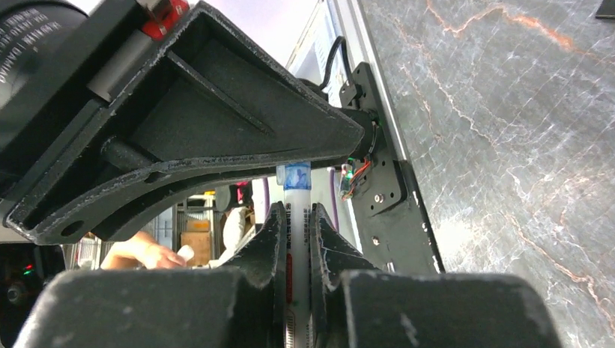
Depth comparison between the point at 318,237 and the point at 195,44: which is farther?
The point at 195,44 is further.
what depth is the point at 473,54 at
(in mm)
288 mm, roughly.
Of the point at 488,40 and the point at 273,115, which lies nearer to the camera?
Closer: the point at 273,115
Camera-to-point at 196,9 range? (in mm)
Roughly 119 mm from the viewpoint.
